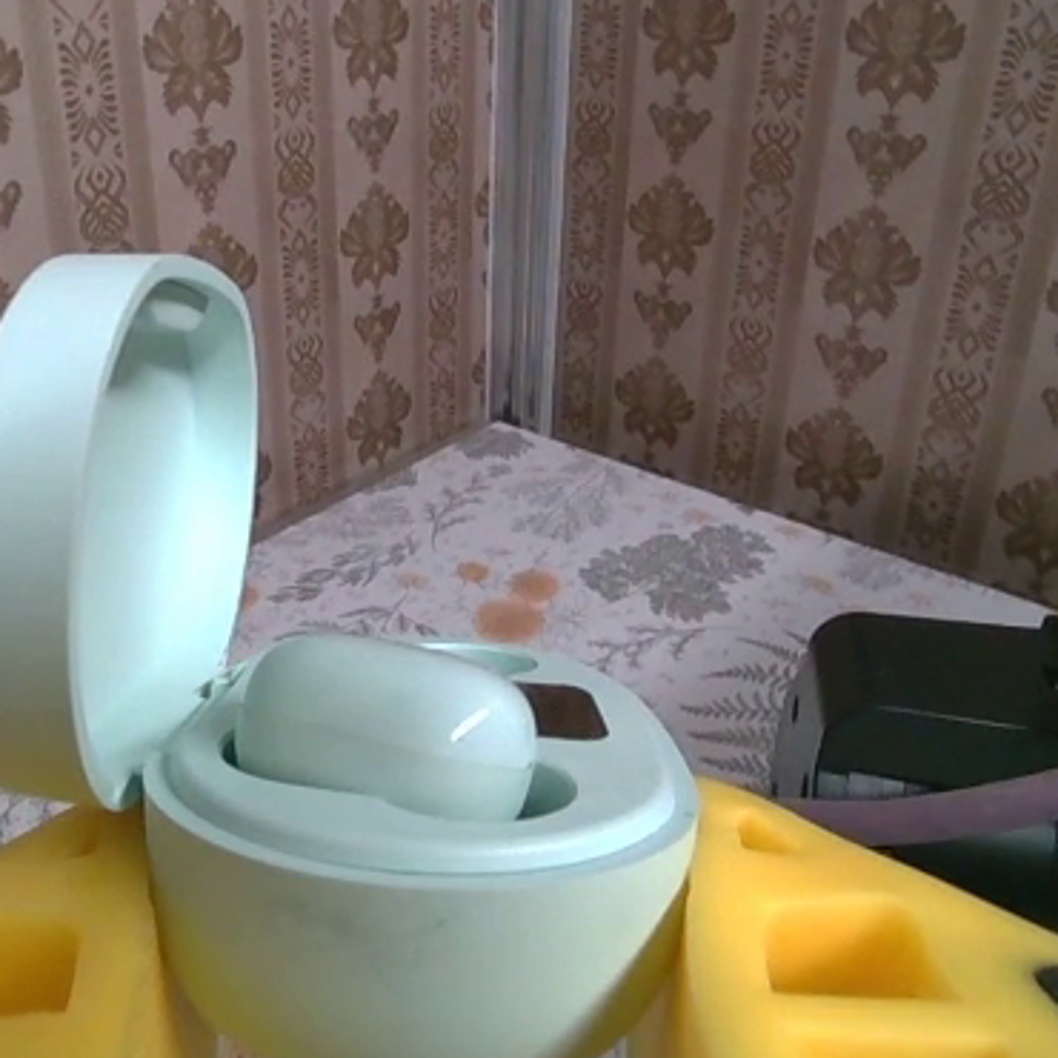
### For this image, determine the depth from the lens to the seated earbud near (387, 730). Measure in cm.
Roughly 7.1cm from the viewpoint.

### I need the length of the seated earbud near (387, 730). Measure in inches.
0.8in or so.

